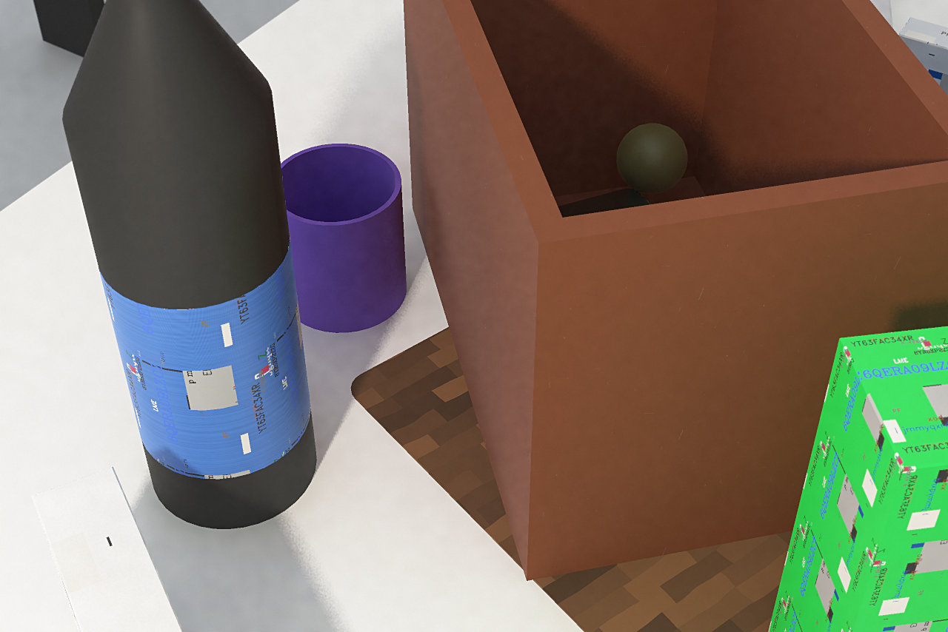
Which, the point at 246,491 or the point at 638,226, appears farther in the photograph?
the point at 246,491

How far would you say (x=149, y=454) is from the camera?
713 mm

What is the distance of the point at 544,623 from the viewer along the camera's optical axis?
686 mm

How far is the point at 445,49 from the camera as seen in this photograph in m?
0.694

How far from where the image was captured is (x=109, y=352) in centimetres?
82.2

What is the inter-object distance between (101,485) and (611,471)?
23.0 centimetres

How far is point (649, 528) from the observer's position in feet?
2.281

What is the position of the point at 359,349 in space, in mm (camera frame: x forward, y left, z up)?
(823, 66, -20)

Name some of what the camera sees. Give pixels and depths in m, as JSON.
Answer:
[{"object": "ball", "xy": [652, 158], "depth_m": 0.839}]

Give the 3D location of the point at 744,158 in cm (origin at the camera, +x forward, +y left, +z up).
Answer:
(83.9, -16.0, 9.4)

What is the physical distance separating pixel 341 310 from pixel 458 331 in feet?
0.240

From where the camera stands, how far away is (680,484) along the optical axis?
0.676 m

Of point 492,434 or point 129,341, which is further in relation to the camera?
point 492,434

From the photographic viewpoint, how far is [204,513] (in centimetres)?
72.1

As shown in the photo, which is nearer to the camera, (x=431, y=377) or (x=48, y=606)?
(x=48, y=606)

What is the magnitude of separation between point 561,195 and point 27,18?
6.459 ft

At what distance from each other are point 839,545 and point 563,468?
0.143 meters

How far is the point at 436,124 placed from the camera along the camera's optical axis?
760 mm
